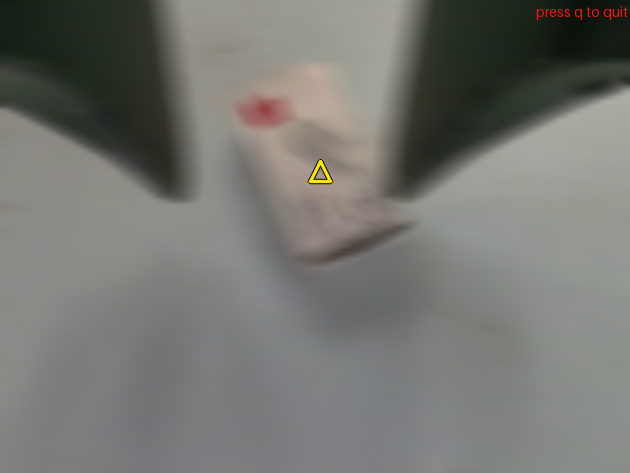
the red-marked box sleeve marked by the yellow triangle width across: 3.1 cm
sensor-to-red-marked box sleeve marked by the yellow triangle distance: 15.1 cm
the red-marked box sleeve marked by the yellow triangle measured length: 5.8 cm
